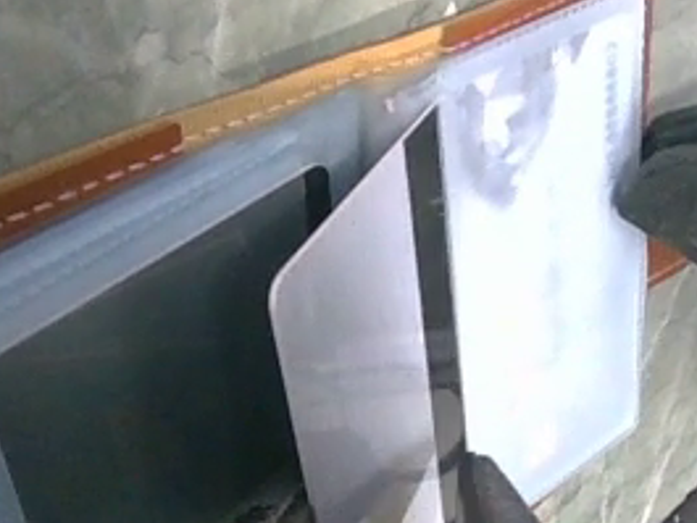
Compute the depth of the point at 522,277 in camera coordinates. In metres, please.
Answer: About 0.170 m
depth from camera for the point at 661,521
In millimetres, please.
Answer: About 278 mm
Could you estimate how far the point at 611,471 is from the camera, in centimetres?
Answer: About 24.2 cm
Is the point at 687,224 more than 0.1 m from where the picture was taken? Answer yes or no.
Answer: Yes
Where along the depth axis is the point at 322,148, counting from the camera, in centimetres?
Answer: About 13.5 cm
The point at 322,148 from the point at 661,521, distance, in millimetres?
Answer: About 190 mm
